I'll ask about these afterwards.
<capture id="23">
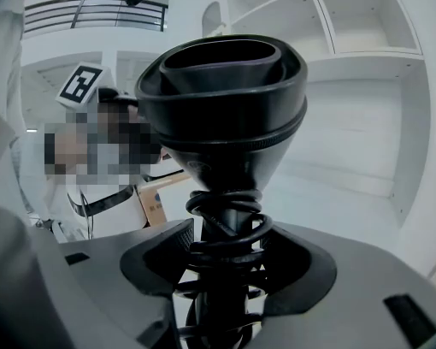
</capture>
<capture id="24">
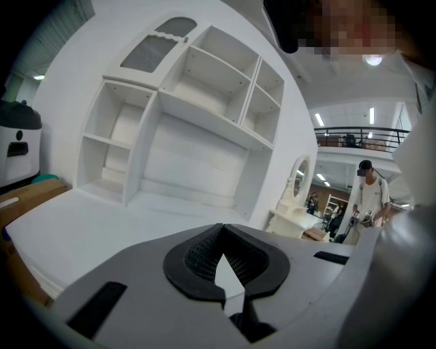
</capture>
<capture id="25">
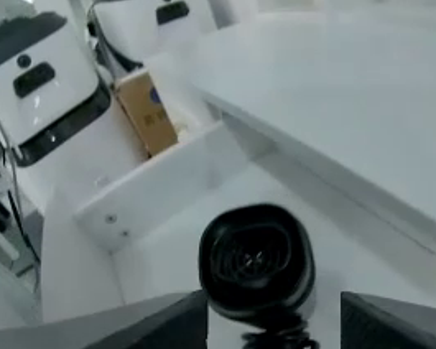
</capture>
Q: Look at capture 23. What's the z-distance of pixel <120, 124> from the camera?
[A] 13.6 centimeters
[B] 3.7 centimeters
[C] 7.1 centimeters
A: A
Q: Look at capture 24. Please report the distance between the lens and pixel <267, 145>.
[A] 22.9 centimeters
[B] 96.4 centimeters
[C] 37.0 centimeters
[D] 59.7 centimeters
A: D
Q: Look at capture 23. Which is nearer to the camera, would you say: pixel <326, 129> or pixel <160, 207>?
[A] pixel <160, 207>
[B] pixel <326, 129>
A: B
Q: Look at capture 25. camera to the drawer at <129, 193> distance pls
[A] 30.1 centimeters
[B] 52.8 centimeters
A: A
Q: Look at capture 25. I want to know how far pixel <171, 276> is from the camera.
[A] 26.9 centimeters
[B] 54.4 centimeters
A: A
